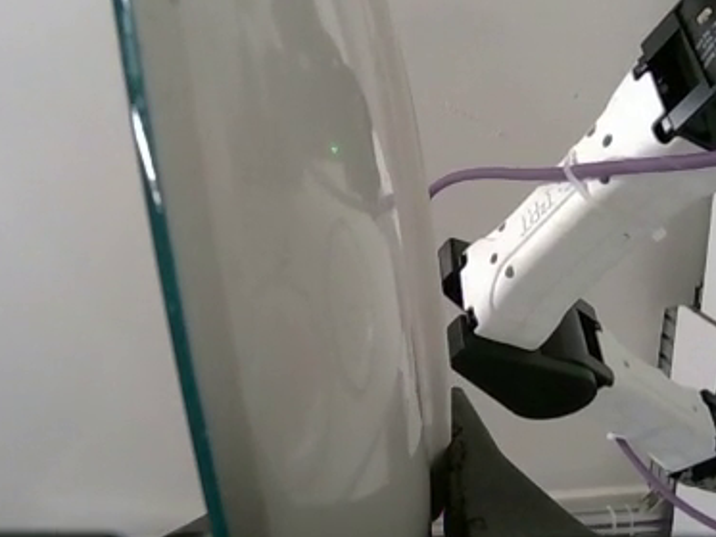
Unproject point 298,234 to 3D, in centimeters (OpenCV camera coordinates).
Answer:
(-0.6, -0.3, 7.4)

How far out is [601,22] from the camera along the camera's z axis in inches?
35.87

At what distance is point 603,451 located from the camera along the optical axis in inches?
41.11

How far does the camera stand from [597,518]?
40.48 inches

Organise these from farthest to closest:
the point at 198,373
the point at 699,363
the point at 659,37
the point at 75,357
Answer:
the point at 75,357, the point at 699,363, the point at 659,37, the point at 198,373

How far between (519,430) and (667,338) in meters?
0.245

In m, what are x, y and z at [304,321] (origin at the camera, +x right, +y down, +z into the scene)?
(-0.005, 0.005, 0.073)

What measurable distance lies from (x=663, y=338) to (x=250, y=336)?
1.055 m

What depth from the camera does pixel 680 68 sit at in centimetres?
34.9

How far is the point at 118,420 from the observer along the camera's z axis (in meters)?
1.024

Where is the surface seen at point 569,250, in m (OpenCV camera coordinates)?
(0.118, -0.010, 0.413)

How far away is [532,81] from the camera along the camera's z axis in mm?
927

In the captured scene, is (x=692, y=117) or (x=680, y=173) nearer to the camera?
(x=692, y=117)

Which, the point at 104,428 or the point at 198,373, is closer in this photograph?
the point at 198,373

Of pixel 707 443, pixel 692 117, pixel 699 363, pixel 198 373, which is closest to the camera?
pixel 198 373

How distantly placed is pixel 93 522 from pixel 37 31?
0.638 meters

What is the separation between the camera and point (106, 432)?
1.028 m

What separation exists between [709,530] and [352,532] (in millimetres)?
954

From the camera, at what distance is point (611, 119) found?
1.248 ft

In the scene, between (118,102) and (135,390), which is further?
(135,390)

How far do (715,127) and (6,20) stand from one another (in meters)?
0.812

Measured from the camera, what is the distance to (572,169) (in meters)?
0.392

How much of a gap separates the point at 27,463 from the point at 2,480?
0.043 metres
